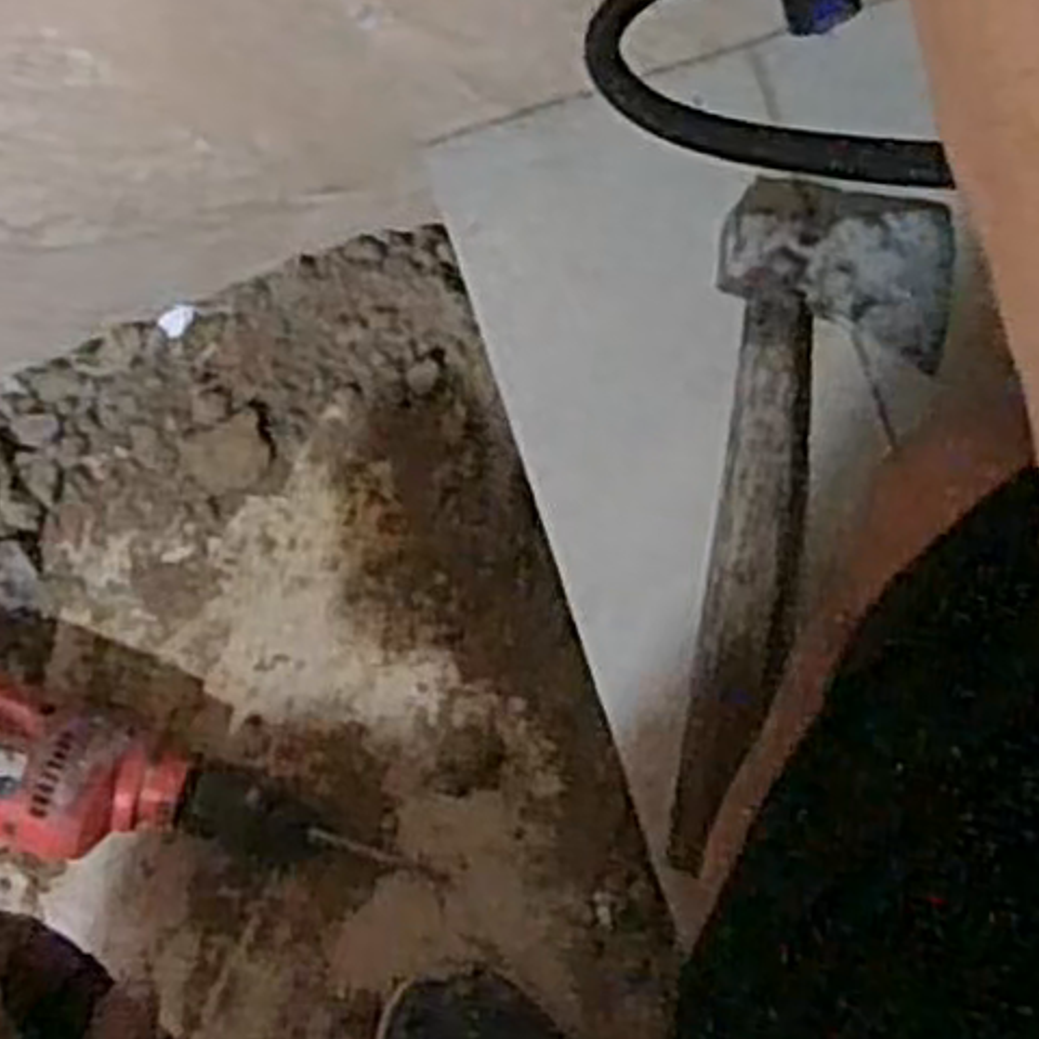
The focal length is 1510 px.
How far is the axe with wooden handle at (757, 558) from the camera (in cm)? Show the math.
Edges: (757, 177), (696, 874)
Actual size ≈ 31.8 cm
Size in pixels = sqrt((757 - 696)^2 + (874 - 177)^2) = 700 px
Depth = focal length * actual size / size in pixels = 1510 * 31.8 / 700 = 68.6 cm
